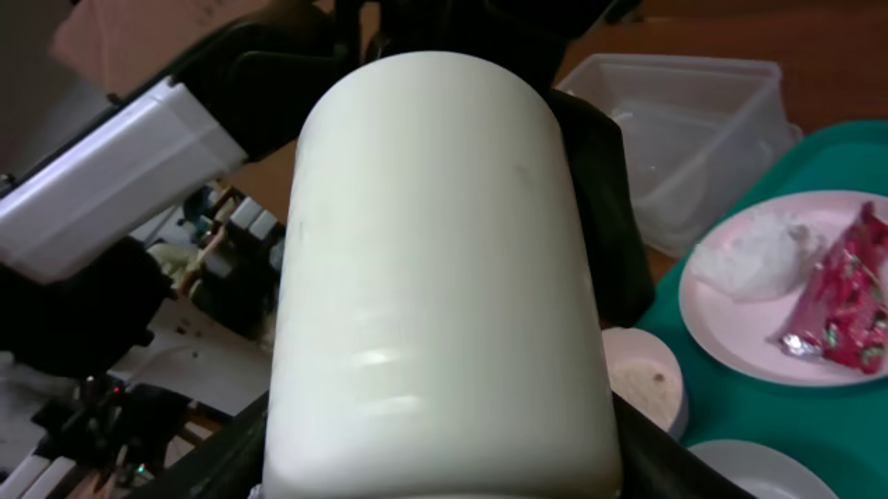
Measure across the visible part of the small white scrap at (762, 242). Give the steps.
Actual span: about 8.5 cm
Edge pixels: (731, 296), (780, 214)
Span in pixels = sqrt((780 - 731)^2 + (296 - 214)^2) = 96 px
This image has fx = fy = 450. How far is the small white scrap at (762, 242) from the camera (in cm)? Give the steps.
Depth = focal length * actual span / span in pixels = 450 * 8.5 / 96 = 39.8 cm
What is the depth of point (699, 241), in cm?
46.9
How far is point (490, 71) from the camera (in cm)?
9.5
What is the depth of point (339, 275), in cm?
7.2
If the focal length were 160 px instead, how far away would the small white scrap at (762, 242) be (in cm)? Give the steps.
Depth = focal length * actual span / span in pixels = 160 * 8.5 / 96 = 14.2 cm
